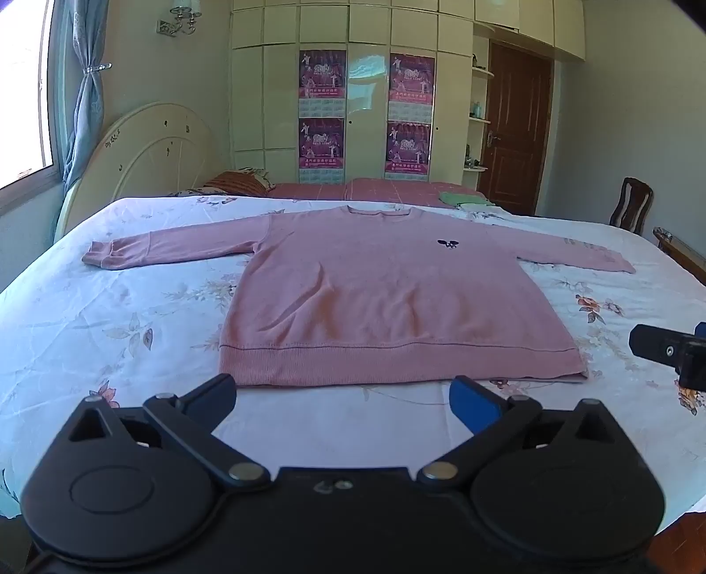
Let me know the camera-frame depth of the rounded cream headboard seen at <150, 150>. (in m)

About 1.256 meters.

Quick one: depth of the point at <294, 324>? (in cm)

Close to 39.6 centimeters.

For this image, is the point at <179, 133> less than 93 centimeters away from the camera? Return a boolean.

false

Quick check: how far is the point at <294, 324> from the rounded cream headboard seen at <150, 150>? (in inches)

Best guess: 56.5 inches.

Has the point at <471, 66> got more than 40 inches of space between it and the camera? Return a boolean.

true

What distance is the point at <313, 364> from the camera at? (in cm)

Close to 34.5 centimeters.

